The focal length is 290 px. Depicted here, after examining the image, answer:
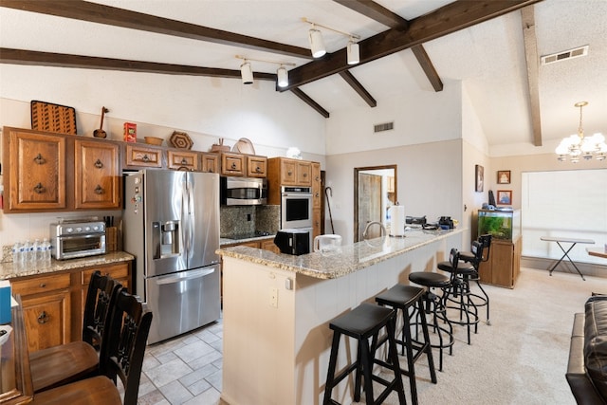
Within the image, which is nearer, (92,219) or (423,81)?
(92,219)

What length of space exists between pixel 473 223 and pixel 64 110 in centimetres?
639

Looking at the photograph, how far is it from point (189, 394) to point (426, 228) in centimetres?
309

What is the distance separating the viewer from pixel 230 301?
2.11 meters

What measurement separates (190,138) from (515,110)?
5537 mm

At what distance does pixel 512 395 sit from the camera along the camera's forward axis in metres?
2.22

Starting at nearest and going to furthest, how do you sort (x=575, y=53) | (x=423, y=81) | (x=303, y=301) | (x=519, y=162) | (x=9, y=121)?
(x=303, y=301)
(x=9, y=121)
(x=575, y=53)
(x=423, y=81)
(x=519, y=162)

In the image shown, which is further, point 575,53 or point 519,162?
point 519,162

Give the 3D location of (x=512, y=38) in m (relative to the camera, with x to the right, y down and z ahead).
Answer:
(2.71, -2.13, 3.76)

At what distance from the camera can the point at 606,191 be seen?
5.51 metres

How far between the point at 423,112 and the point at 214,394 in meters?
5.17

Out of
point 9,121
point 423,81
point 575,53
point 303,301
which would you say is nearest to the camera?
point 303,301

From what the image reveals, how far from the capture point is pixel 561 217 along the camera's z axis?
19.8 feet

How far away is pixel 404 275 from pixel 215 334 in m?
2.16

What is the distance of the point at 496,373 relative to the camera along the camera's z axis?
98.3 inches

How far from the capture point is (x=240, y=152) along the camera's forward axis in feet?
15.2

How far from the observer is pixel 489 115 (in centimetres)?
547

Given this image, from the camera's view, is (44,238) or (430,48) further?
(430,48)

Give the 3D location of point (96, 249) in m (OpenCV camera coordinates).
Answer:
(-2.11, 0.48, 2.95)

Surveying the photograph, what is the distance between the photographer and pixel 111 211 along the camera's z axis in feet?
11.0

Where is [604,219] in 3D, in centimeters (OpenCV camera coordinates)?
(578, 33, 556)

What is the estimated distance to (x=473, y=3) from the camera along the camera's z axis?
321cm

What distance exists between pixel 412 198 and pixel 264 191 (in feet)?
9.06
